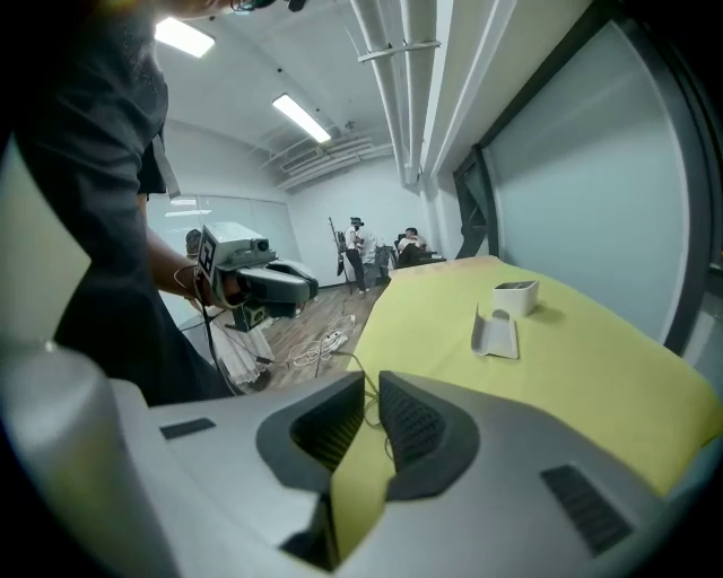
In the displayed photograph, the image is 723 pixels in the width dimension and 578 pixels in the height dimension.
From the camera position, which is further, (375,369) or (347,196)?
(347,196)

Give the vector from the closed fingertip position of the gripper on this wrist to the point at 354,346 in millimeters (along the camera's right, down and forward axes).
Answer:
(-127, 576, 1603)

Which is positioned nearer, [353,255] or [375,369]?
[375,369]

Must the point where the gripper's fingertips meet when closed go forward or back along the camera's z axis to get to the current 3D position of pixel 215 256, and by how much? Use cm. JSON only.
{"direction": "forward", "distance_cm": 5.9}

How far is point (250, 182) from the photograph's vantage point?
2503 millimetres

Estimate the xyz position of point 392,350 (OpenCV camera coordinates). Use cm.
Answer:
(6.5, 16.4, 41.1)

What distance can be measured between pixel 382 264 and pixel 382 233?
686 millimetres

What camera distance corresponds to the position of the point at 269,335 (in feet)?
7.369

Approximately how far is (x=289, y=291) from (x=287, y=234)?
3.943 meters

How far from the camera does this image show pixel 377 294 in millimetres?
3071

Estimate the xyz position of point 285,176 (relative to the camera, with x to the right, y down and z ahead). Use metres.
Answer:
(-1.898, -2.540, 3.324)

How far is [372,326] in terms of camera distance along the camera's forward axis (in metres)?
0.557

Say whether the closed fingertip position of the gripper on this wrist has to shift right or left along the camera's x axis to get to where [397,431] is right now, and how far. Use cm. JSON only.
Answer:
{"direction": "right", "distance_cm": 2.6}

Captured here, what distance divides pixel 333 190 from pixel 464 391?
13.169 ft

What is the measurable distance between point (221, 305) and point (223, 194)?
10.061 feet

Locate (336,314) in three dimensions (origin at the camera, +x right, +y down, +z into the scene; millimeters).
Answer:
(-477, 442, 2574)

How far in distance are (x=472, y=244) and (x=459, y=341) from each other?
1.505m

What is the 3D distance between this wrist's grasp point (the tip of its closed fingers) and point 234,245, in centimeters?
21.7

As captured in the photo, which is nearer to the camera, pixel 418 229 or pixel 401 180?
pixel 401 180

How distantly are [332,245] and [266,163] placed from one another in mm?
2185

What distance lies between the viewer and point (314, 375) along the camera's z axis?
1376mm

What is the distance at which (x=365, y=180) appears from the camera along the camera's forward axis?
3.184 metres

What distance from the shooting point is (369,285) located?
361.2cm

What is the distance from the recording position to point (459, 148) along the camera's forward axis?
51.24 inches

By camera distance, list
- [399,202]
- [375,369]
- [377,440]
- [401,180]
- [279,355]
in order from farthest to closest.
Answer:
[399,202] > [401,180] > [279,355] > [375,369] > [377,440]

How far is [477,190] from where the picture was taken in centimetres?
177.0

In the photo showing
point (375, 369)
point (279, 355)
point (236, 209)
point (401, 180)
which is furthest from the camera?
point (401, 180)
